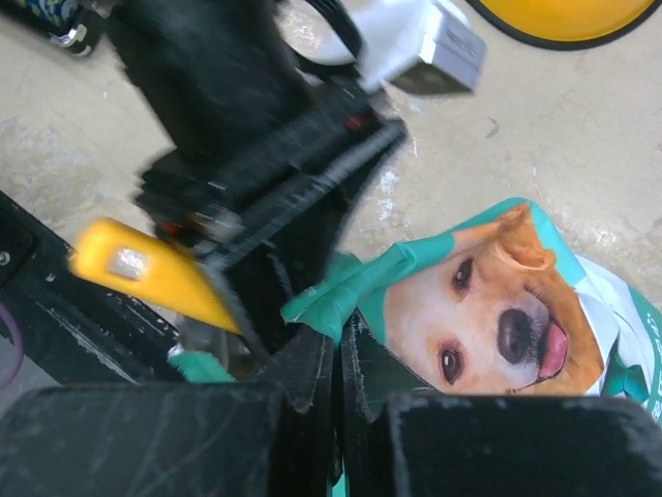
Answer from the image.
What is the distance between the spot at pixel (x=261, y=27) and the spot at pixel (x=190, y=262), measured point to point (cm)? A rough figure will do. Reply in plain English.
The direct distance between the spot at pixel (x=261, y=27) and the spot at pixel (x=190, y=262) works out to 9 centimetres.
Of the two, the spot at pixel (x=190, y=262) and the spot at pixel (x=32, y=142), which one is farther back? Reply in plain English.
Between the spot at pixel (x=190, y=262) and the spot at pixel (x=32, y=142), the more distant from the lens is the spot at pixel (x=32, y=142).
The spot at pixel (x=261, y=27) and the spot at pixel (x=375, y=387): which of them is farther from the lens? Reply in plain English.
Seen from the camera, of the spot at pixel (x=261, y=27) and the spot at pixel (x=375, y=387) the further one is the spot at pixel (x=261, y=27).
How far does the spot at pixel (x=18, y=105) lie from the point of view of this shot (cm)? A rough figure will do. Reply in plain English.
The distance between the lens and the spot at pixel (x=18, y=105) is 47 centimetres.
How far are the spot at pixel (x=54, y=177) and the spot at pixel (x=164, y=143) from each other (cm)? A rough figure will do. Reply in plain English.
Measured point to point, the spot at pixel (x=54, y=177) and the spot at pixel (x=164, y=143) are 12 centimetres apart.
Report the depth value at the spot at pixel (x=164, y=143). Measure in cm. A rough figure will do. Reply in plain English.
Along the camera's viewing axis, the spot at pixel (x=164, y=143) is 45 centimetres out.
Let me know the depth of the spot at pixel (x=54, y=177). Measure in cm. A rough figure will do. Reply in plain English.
The distance between the camera and the spot at pixel (x=54, y=177) comes out to 46 centimetres.
